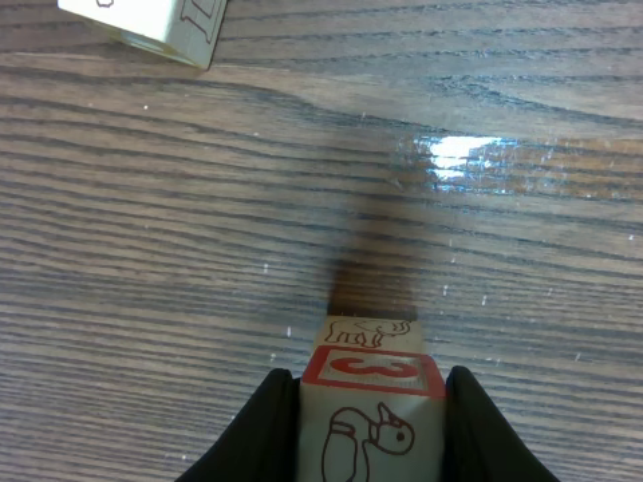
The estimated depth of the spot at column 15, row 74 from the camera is 153 millimeters.
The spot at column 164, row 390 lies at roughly 158 millimeters from the camera.
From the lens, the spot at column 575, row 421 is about 136 millimeters away.
